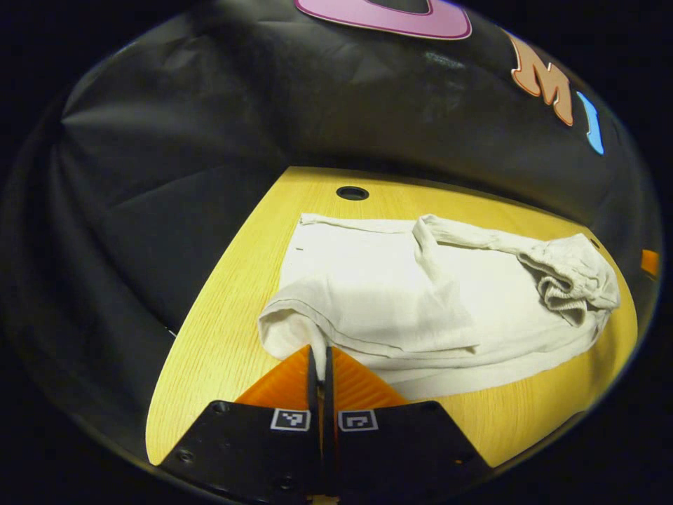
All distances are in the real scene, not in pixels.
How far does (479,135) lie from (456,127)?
0.178ft

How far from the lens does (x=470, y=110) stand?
10.39 inches

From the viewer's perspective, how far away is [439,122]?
0.995 ft

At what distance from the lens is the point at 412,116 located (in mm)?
305

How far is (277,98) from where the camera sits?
0.924 feet

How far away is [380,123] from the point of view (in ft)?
1.07

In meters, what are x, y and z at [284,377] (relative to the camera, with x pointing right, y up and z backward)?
(-0.026, -0.072, -0.096)

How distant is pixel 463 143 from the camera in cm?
32.9

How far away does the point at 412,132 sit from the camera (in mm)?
333

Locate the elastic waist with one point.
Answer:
(571,278)

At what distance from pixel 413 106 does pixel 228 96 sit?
0.986ft

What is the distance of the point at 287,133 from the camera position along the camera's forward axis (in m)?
0.34

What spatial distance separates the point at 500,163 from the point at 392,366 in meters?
0.48

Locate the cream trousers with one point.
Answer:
[437,294]

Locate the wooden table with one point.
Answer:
(214, 337)

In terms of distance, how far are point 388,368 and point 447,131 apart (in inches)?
16.54

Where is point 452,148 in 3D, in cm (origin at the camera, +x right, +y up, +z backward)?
(22.3, 22.4, -34.3)
